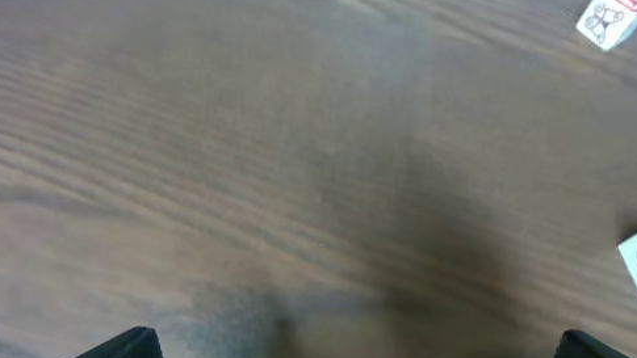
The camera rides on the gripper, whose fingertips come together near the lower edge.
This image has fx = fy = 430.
**Question:** How far away along the pointing direction is the cube @ x=623, y=3 from the gripper fingertips? [centimeters]
**Answer:** 22.8 centimetres

**Question:** Am I to the right of the cube @ x=623, y=3, meaning I should slide left?
**Answer:** no

**Question:** How far above or below the gripper's pointing line is the cube @ x=623, y=3 in the wrist camera image? [centimeters]
**Answer:** 6.7 centimetres up

